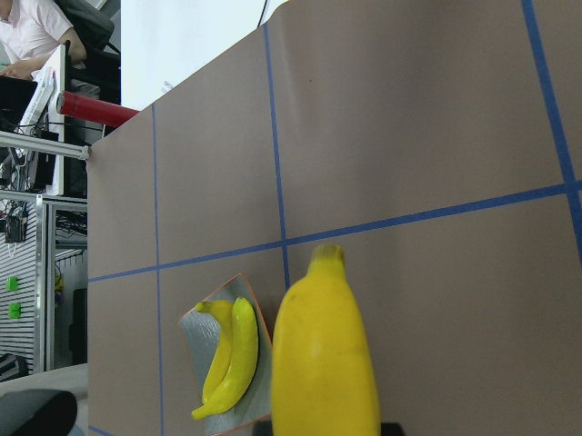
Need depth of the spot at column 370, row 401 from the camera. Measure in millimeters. The photo places the spot at column 370, row 401 at a depth of 136 millimetres.
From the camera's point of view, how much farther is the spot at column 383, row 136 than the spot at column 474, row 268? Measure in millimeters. Compared with the spot at column 474, row 268, the spot at column 383, row 136 is farther from the lens by 94 millimetres.
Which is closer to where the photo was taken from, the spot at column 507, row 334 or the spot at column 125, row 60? Of the spot at column 507, row 334 and the spot at column 125, row 60, the camera is closer to the spot at column 507, row 334.
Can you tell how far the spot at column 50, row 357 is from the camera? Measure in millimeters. In this image, the depth of the spot at column 50, row 357 is roughly 1649 millimetres.
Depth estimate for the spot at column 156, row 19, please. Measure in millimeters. The spot at column 156, row 19 has a depth from the camera of 1268 millimetres.
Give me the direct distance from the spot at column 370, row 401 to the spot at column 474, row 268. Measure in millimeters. Between the spot at column 370, row 401 and the spot at column 474, row 268, the distance is 384 millimetres.
